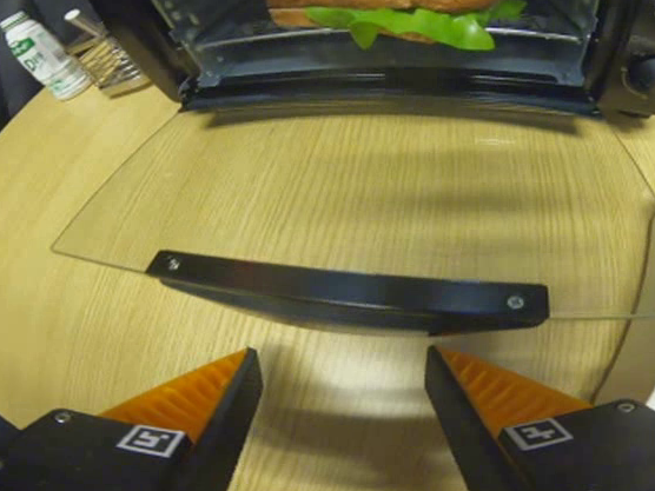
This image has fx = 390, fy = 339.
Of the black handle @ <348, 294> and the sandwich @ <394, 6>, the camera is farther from the sandwich.
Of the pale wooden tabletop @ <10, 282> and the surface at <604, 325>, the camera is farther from the pale wooden tabletop @ <10, 282>.
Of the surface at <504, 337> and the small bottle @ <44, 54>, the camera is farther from the small bottle @ <44, 54>.
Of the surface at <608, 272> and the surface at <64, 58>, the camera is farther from the surface at <64, 58>.
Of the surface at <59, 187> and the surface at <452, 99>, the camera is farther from the surface at <59, 187>.
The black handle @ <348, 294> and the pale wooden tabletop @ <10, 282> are 33.5 cm apart.
